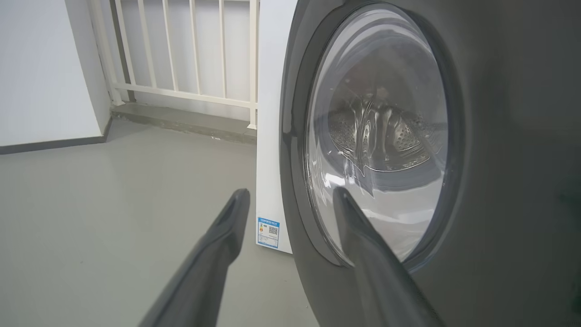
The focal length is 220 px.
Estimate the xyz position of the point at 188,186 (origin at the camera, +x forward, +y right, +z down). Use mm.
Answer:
(952, -443, 128)

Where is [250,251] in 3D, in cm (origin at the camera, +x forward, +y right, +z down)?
(69.3, -12.6, 29.8)

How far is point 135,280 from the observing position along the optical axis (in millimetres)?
566

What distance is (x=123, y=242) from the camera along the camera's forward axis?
67.3 cm

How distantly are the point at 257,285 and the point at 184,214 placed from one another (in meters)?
0.39

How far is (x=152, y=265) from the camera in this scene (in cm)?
61.6

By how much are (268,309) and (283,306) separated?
0.126ft

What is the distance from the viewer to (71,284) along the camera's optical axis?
53.5cm

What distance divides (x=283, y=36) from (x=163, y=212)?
2.436 feet

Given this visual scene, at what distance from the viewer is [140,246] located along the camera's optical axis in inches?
26.22

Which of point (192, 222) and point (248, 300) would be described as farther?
point (192, 222)

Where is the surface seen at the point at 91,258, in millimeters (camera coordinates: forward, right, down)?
(608, -573, 293)

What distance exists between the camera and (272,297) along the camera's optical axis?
561 mm

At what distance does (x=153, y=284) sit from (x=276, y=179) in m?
0.42

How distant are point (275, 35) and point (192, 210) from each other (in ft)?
2.26

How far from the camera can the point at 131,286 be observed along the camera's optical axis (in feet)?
1.81

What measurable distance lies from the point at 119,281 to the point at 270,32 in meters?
0.72

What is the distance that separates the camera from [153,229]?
2.401 feet

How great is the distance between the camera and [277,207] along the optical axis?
2.026ft

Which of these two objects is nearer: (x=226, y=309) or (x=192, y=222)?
(x=226, y=309)
